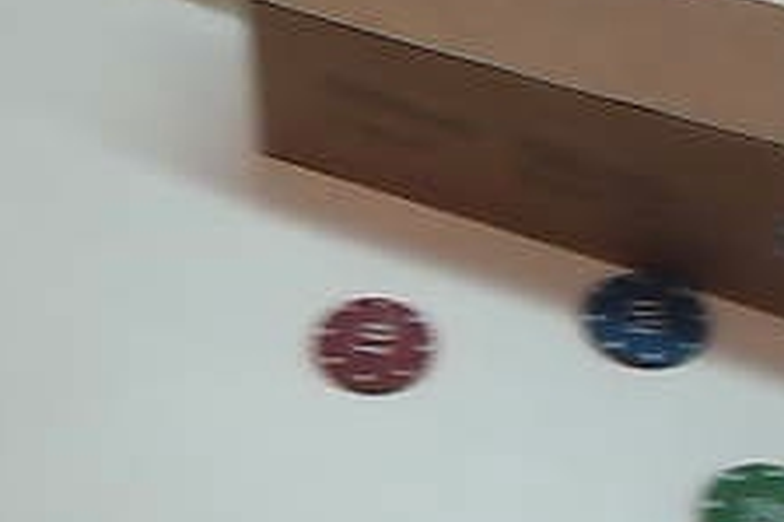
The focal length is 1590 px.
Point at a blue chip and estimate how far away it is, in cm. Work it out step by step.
Position in the image: (645, 324)
Opposite edges: (586, 320), (708, 320)
Size in pixels = 708 - 586 = 122 px
True size ≈ 3.8 cm
Distance = focal length · true size / size in pixels = 1590 · 3.8 / 122 = 49.5 cm
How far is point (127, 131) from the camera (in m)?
0.58
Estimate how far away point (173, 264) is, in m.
0.54
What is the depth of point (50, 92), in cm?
60.0
